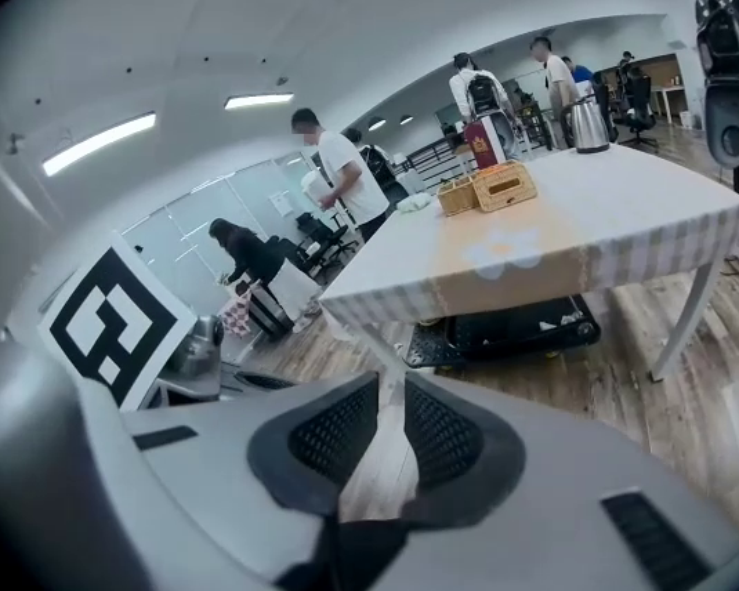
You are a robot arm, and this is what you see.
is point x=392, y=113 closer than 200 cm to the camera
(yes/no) no
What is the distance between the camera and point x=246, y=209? It's 308.1 cm away.
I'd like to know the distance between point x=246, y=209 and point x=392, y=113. About 350.1 cm, straight-line.
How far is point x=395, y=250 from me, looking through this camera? Close to 68.9 cm.
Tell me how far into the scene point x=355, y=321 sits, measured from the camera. Point x=355, y=321 sits about 70.4 cm away.
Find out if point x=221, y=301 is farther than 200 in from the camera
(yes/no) no
